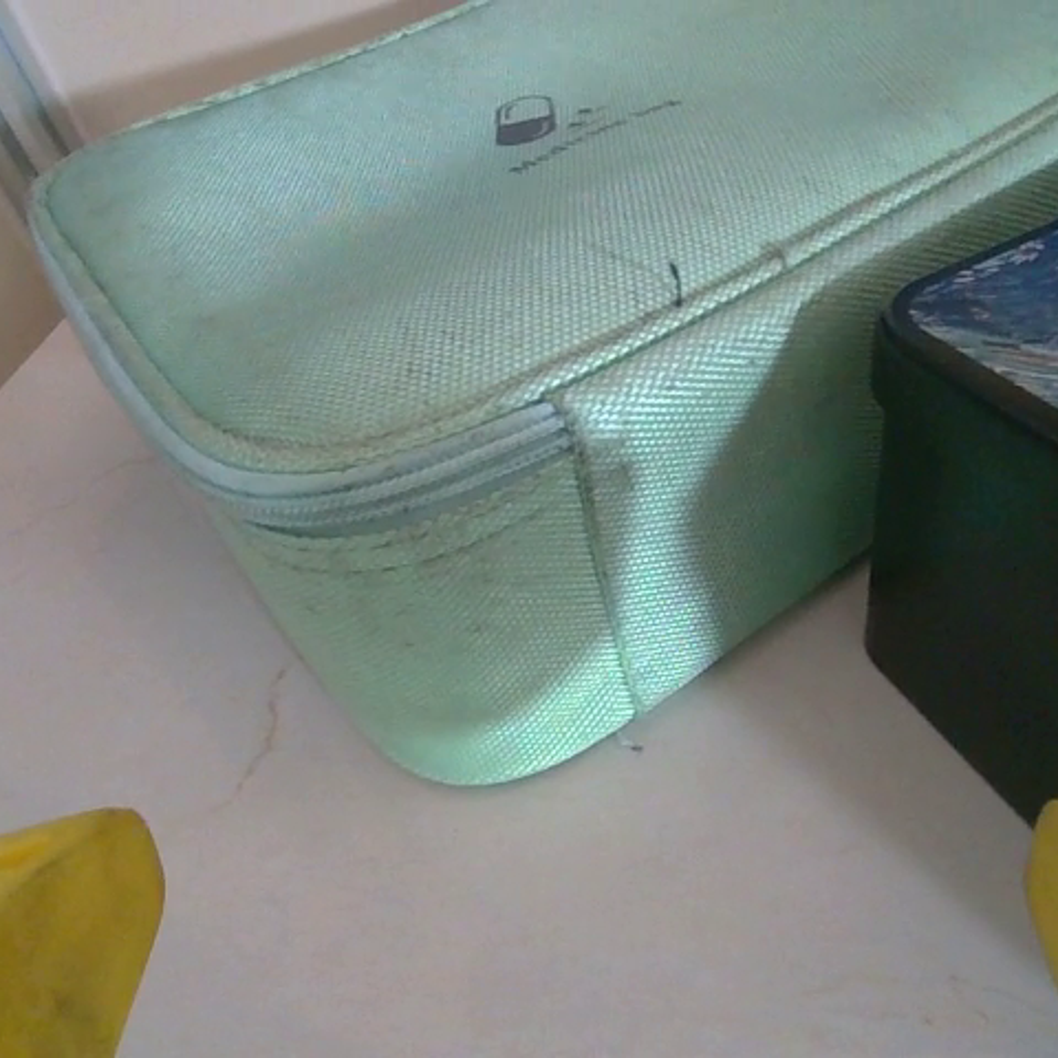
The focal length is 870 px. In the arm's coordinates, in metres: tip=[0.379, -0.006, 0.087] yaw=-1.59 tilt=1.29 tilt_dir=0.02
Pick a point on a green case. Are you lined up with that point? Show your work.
Green case: at (532, 331)
Spot straight below the gripper: below the image
Error right in the image: about -0.007 m
Error up in the image: about 0.084 m
Image right, in the arm's axes = (cos(yaw), sin(yaw)) = (cos(-1.59), sin(-1.59)) = (-0.019, -1.000)
Image up, in the arm's axes = (-sin(yaw), cos(yaw)) = (1.000, -0.019)
Move = error right * image right + error up * image up = -0.007 * (-0.019, -1.000) + 0.084 * (1.000, -0.019) = (0.084, 0.005) m
New position = tip + move = (0.379, -0.006) + (0.084, 0.005) = (0.463, -0.001) m
Length of the move = sqrt(0.084^2 + 0.005^2) = 0.084 m
Lined up (within 0.02 m)? 0.084 >= 0.02, so no
